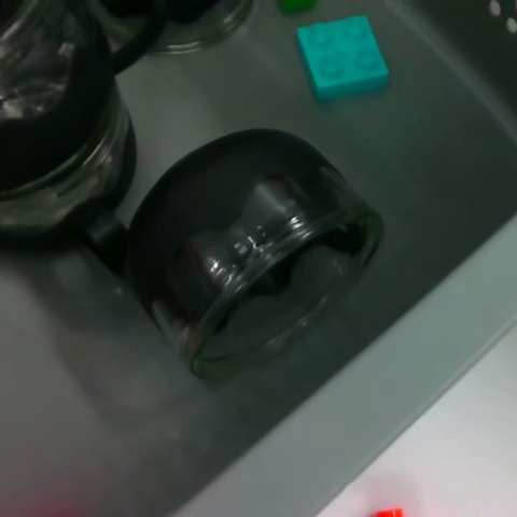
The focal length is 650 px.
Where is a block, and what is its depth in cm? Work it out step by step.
Location: (346, 65)
Edges: (305, 65), (379, 49)
Size in the image = sqrt((379 - 305)^2 + (65 - 49)^2) = 76 px
Actual size: about 3.2 cm
Distance = focal length * actual size / size in the image = 650 * 3.2 / 76 = 27.4 cm
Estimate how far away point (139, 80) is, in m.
0.271
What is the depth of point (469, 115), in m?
0.276
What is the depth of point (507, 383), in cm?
24.0
